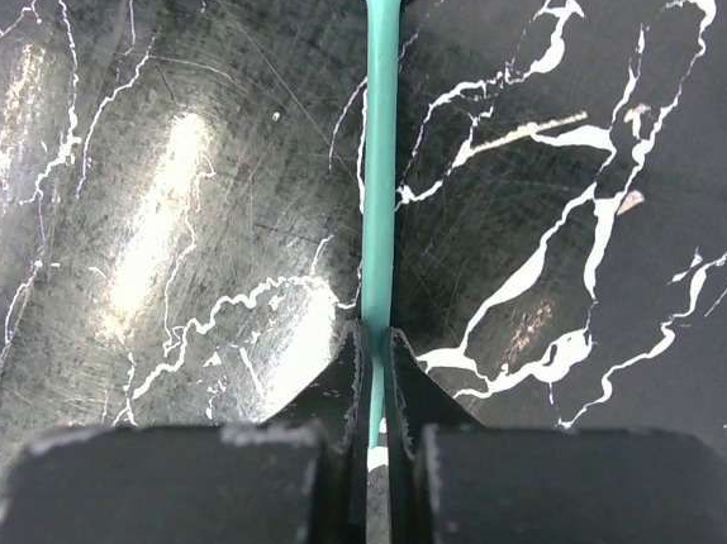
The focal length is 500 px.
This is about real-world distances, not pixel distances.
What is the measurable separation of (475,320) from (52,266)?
0.428 ft

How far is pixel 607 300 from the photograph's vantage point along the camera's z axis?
5.58 inches

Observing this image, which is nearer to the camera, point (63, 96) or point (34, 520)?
point (34, 520)

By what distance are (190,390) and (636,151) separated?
5.98 inches

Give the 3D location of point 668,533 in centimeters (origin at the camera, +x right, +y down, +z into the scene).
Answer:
(1.9, 1.6, 2.9)

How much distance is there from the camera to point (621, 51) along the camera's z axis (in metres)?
0.12

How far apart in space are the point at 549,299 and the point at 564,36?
71mm

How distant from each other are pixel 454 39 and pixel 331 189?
0.166ft

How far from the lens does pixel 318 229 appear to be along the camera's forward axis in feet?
0.47

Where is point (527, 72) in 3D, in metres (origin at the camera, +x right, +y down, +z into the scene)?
(0.042, -0.052, 0.126)

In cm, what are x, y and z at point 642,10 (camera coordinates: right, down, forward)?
(6.9, -6.5, 11.9)

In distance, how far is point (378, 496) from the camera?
0.11 m

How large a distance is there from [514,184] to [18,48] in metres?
0.14

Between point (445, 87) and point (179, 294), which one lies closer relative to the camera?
point (445, 87)

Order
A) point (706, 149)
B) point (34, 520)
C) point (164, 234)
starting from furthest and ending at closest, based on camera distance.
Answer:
point (164, 234)
point (706, 149)
point (34, 520)

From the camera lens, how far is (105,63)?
135 mm

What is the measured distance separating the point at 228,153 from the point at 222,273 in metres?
0.04

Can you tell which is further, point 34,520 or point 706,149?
point 706,149

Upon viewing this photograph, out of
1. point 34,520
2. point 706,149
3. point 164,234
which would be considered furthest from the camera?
point 164,234

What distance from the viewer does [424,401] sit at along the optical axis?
0.09 metres

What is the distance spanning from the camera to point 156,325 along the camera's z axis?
0.16 m

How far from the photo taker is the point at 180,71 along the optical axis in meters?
0.13

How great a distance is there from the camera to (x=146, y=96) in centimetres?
13.7
